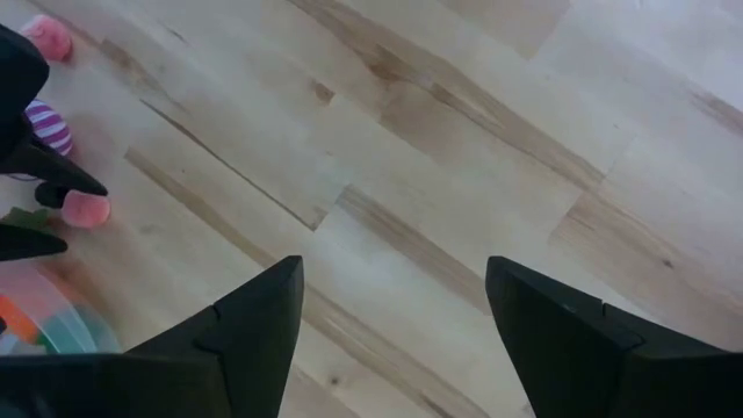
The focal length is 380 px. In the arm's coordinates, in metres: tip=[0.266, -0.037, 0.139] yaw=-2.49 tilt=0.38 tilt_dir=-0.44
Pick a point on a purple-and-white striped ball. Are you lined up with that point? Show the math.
Purple-and-white striped ball: pixel (48, 122)
Going straight down, the gripper lands at: (427, 229)
Gap right in the image ≈ -0.260 m
Gap up in the image ≈ 0.074 m
Image right, in the arm's axes = (cos(yaw), sin(yaw)) = (cos(-2.49), sin(-2.49)) = (-0.795, -0.606)
Image up, in the arm's axes = (-sin(yaw), cos(yaw)) = (0.606, -0.795)
Move = gap right * image right + gap up * image up = -0.260 * (-0.795, -0.606) + 0.074 * (0.606, -0.795) = (0.252, 0.099) m
Target = tip + move = (0.266, -0.037) + (0.252, 0.099) = (0.518, 0.062) m
Distance to move = sqrt(0.252^2 + 0.099^2) = 0.271 m
Lined up (within 0.02 m)? 0.271 >= 0.02, so no
